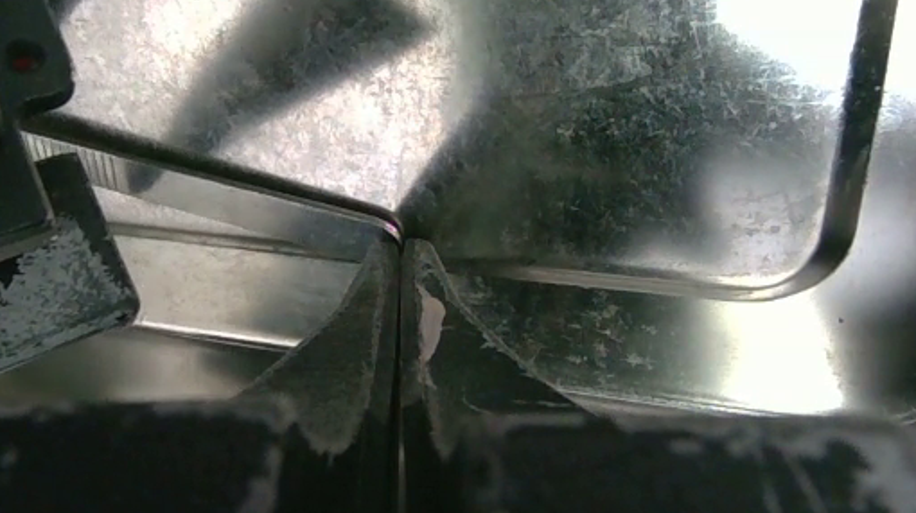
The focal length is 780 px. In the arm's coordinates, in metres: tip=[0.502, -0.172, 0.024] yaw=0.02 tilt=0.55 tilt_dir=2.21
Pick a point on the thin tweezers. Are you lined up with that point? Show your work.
Thin tweezers: at (214, 176)
Where the gripper would land: (421, 231)
Offset right in the image ≈ -0.046 m
Offset up in the image ≈ 0.007 m
Image right, in the arm's axes = (cos(yaw), sin(yaw)) = (cos(0.02), sin(0.02)) = (1.000, 0.020)
Image up, in the arm's axes = (-sin(yaw), cos(yaw)) = (-0.020, 1.000)
Move = offset right × image right + offset up × image up = -0.046 × (1.000, 0.020) + 0.007 × (-0.020, 1.000) = (-0.046, 0.006) m
Goal = tip + move = (0.502, -0.172) + (-0.046, 0.006) = (0.456, -0.166) m
Distance to move = √((-0.046)² + 0.006²) = 0.046 m
Lined up (within 0.02 m)? 0.046 ≥ 0.02, so no
